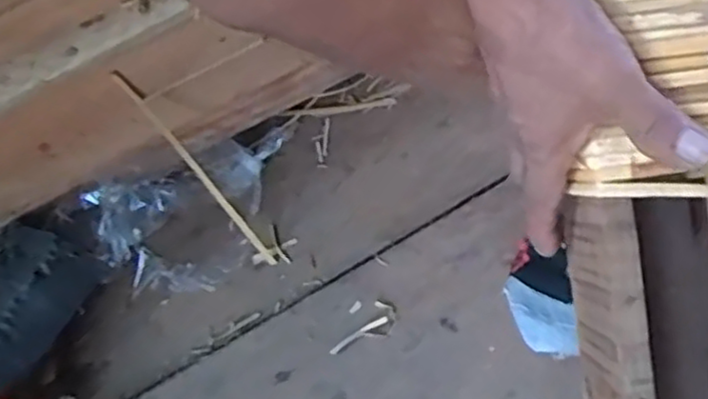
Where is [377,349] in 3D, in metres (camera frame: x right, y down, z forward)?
(0.019, 0.112, 0.525)

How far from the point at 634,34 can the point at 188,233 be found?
400mm

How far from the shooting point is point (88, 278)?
55.8 centimetres

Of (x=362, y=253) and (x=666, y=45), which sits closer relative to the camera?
(x=666, y=45)

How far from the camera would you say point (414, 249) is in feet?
1.806

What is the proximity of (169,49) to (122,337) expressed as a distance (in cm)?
24.6

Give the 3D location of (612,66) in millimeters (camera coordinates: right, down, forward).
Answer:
(107, -55, 279)

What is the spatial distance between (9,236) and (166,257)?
0.106 m

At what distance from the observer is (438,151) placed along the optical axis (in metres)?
0.594

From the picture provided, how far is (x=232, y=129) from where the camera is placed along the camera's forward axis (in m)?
0.606

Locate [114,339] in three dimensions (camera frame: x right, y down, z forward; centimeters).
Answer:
(-18.3, 11.0, 57.7)

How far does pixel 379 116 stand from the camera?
2.029 feet

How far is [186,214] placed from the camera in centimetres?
58.6

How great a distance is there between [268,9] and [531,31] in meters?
0.107

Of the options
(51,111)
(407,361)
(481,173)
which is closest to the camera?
(51,111)

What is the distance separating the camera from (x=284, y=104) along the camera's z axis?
612mm

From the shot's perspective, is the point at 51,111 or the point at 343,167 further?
the point at 343,167

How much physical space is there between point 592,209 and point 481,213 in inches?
9.04

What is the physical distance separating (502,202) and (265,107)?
21.2 cm

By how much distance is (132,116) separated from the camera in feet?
1.634

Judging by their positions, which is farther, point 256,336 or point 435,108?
point 435,108

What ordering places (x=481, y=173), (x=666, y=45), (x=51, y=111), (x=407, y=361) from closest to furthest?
(x=666, y=45) → (x=51, y=111) → (x=407, y=361) → (x=481, y=173)

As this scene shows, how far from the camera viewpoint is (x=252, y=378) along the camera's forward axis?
1.727ft
